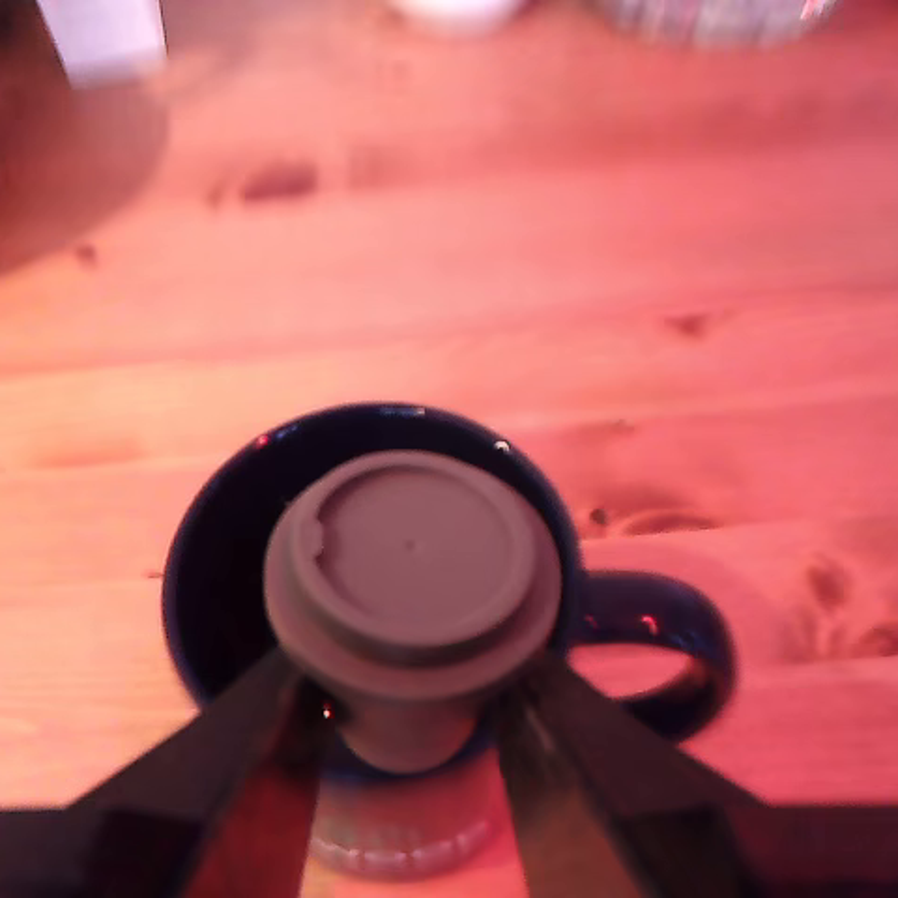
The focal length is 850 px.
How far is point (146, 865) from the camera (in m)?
0.07
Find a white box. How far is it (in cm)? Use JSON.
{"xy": [103, 28], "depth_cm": 43.9}
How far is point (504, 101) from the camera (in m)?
0.42
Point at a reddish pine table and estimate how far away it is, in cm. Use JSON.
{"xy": [515, 281], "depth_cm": 35.0}
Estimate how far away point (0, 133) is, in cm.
42.9
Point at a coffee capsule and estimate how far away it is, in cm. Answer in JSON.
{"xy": [408, 562], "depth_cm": 9.7}
